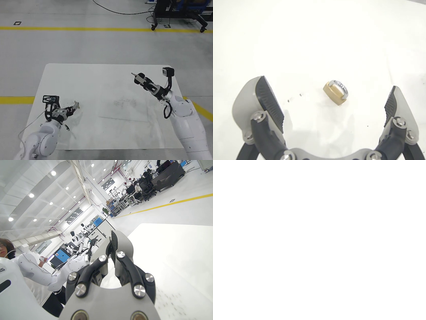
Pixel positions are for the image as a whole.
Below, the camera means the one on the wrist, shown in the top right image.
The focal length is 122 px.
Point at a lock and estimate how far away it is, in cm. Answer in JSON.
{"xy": [335, 92], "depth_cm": 21.3}
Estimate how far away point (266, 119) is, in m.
0.080
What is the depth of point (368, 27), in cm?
34.2
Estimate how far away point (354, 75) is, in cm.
27.4
